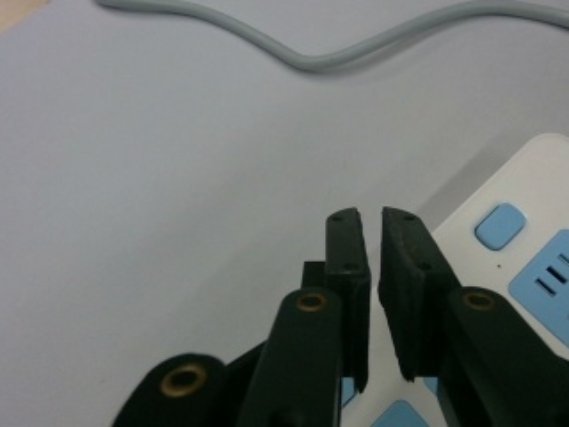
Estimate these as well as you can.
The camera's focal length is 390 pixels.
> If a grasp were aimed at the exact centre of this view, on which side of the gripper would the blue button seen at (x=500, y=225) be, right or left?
right
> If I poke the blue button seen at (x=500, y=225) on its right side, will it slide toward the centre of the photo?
yes
